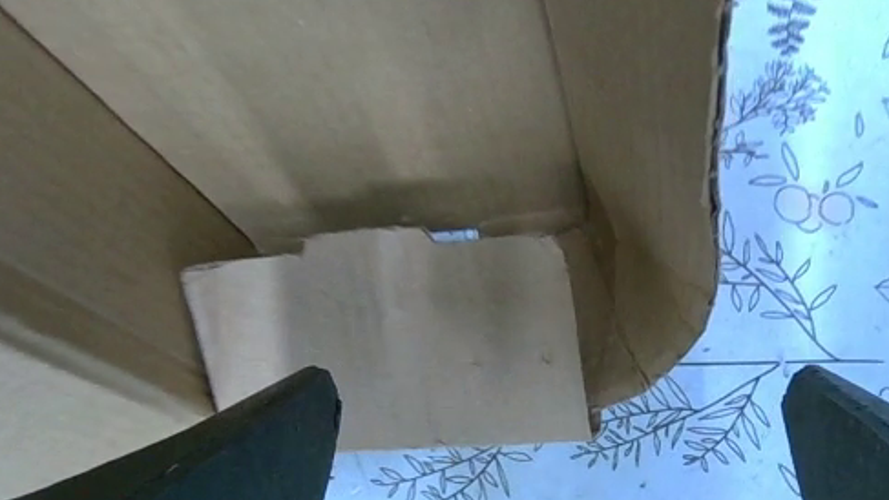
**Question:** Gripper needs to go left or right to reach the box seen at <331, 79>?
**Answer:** Left.

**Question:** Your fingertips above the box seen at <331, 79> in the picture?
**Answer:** No.

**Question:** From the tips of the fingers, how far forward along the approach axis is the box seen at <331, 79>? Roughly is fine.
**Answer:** 4 cm.

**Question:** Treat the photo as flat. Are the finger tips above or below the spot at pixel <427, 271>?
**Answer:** Below.

